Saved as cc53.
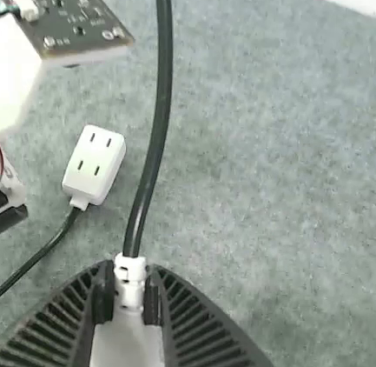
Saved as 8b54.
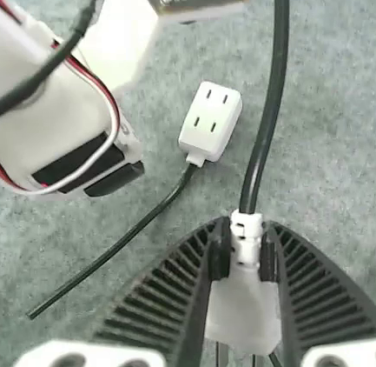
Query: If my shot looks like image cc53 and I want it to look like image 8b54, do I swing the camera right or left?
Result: left
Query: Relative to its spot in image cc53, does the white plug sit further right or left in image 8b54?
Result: right
